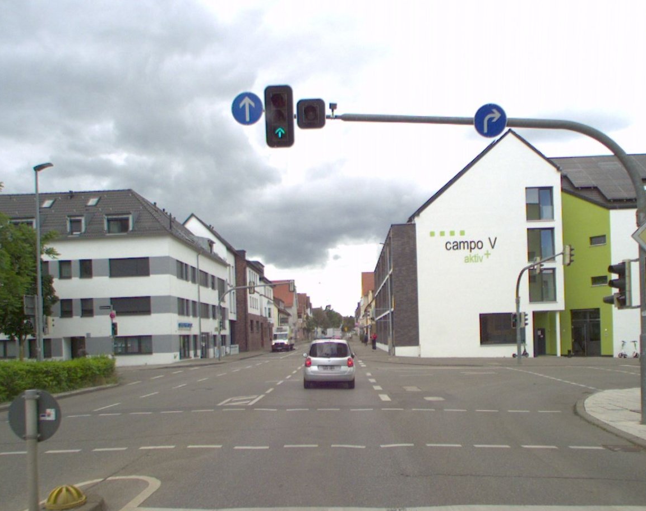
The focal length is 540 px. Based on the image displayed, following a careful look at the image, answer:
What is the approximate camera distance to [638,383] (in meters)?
18.0

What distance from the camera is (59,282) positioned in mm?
39284

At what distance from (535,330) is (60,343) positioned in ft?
112

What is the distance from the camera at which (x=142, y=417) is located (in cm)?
1140

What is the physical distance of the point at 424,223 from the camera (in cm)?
3979

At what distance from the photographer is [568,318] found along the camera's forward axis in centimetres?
4054

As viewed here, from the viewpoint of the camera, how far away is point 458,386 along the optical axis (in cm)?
1725

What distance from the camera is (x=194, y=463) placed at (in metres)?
6.69

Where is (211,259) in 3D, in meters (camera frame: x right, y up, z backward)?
(-10.45, -0.57, -51.48)

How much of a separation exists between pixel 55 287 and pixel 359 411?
34.3m

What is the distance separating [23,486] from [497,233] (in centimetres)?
3724

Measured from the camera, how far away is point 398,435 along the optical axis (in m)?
8.34

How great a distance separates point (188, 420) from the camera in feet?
34.9

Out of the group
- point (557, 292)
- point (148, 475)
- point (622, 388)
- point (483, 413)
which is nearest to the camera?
point (148, 475)

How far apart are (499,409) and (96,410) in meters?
9.84

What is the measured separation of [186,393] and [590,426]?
11.8 m

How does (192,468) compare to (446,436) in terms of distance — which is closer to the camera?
(192,468)

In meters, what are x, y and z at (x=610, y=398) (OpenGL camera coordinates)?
(7.05, -3.46, -12.84)

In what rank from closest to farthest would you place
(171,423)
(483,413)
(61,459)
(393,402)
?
(61,459) → (171,423) → (483,413) → (393,402)

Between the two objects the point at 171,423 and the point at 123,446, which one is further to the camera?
the point at 171,423

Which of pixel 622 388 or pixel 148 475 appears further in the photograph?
pixel 622 388

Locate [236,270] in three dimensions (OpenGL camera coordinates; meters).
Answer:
(-9.77, -1.92, -62.07)

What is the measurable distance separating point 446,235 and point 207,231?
28.2 m
